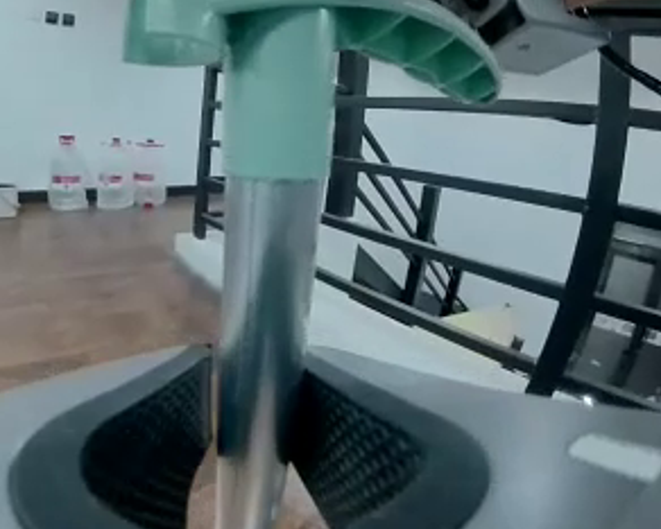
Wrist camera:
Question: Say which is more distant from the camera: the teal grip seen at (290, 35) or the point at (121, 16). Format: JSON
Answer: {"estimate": "point at (121, 16)"}

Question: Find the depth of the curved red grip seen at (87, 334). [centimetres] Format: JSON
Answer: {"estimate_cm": null}

